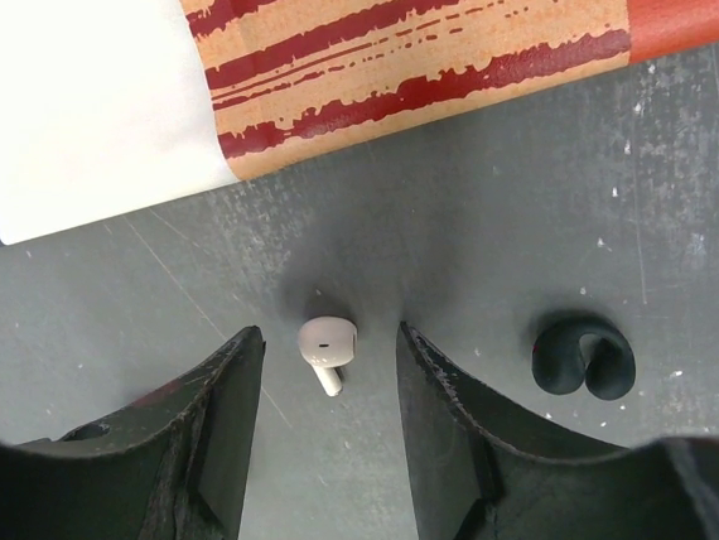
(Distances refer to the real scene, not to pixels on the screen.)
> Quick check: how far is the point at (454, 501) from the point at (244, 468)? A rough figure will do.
Somewhere around 6 centimeters.
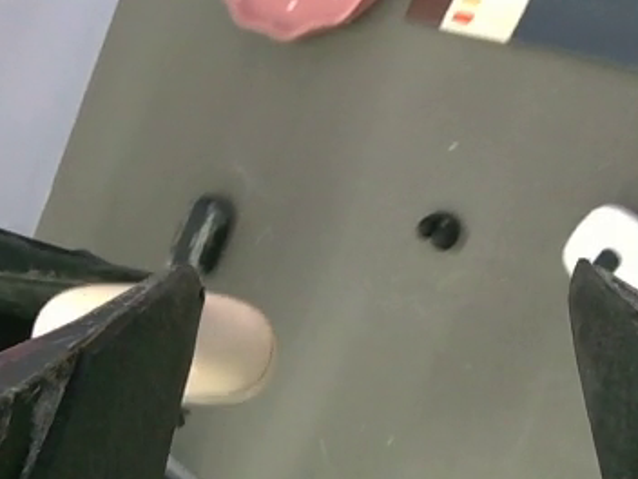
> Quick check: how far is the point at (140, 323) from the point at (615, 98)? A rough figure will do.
Somewhere around 33 centimeters.
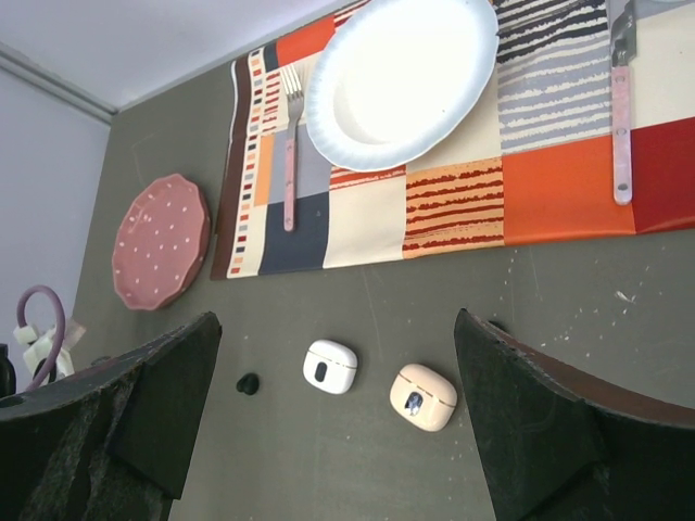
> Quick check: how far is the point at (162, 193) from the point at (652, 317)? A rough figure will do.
Somewhere around 61 centimeters.
